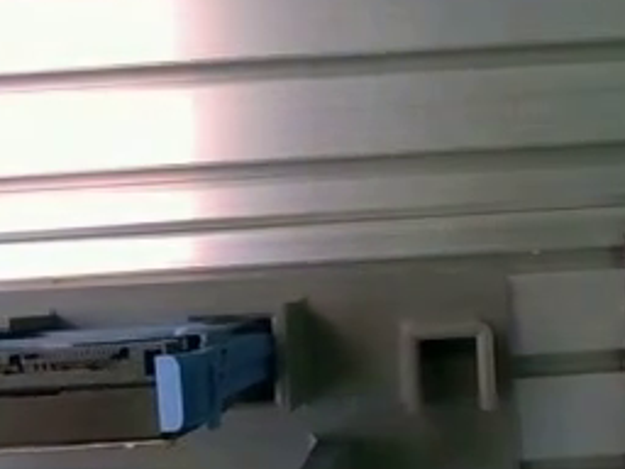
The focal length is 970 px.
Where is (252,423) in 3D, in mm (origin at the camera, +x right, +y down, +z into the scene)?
(-22, 71, 365)

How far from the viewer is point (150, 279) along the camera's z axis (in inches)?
14.95

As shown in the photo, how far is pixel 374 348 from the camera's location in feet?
1.190

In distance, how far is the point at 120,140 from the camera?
1.257 ft

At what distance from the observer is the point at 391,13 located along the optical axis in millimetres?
374

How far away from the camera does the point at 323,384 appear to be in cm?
36.4

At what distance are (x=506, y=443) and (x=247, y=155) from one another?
5.80 inches

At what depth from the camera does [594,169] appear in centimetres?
36.3

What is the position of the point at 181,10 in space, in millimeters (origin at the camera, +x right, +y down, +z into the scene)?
(-50, -86, 383)

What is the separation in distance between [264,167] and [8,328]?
0.111 metres

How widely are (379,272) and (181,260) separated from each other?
0.250ft

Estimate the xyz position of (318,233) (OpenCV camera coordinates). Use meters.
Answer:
(0.003, 0.000, 0.373)

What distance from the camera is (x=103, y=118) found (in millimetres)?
384

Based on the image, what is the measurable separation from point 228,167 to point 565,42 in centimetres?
13.9

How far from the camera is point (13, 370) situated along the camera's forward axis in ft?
0.736

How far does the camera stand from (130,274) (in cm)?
38.1

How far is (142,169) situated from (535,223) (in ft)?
0.500

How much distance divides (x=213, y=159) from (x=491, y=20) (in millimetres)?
120
